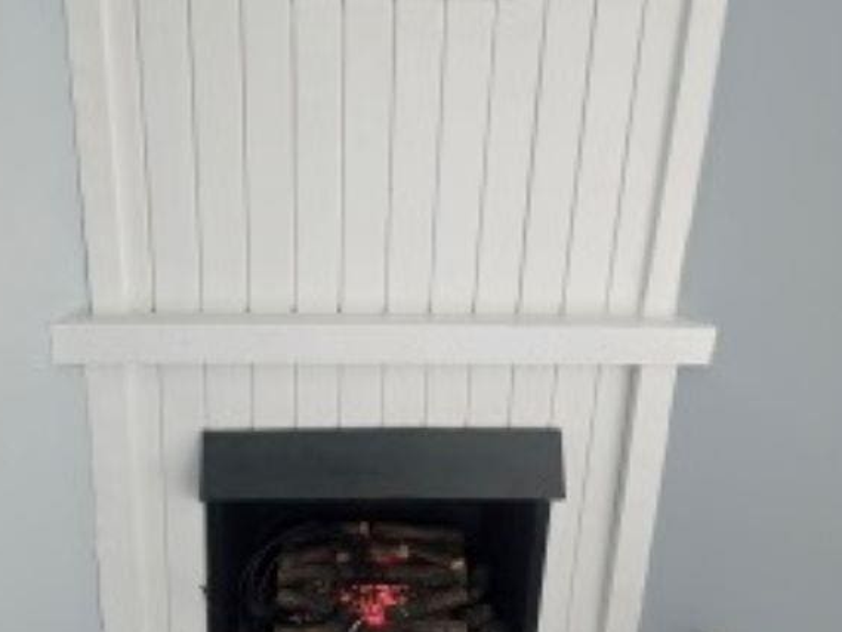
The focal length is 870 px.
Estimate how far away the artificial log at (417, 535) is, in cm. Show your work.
Edges: (370, 531), (464, 539)
True size ~ 24.9 cm
Size in the image = sqrt((464 - 370)**2 + (539 - 531)**2) = 94 px
Distance from the camera = focal length * true size / size in the image = 870 * 24.9 / 94 = 230.5 cm
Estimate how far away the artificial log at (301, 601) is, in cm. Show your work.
Edges: (275, 603), (334, 603)
True size ~ 15.5 cm
Size in the image = 334 - 275 = 59 px
Distance from the camera = focal length * true size / size in the image = 870 * 15.5 / 59 = 228.6 cm
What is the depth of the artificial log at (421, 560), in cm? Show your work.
Edges: (364, 555), (466, 560)
True size ~ 26.9 cm
Size in the image = sqrt((466 - 364)**2 + (560 - 555)**2) = 102 px
Distance from the camera = focal length * true size / size in the image = 870 * 26.9 / 102 = 229.4 cm
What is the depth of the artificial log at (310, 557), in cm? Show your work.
Edges: (279, 557), (351, 554)
True size ~ 18.9 cm
Size in the image = sqrt((351 - 279)**2 + (557 - 554)**2) = 72 px
Distance from the camera = focal length * true size / size in the image = 870 * 18.9 / 72 = 228.4 cm
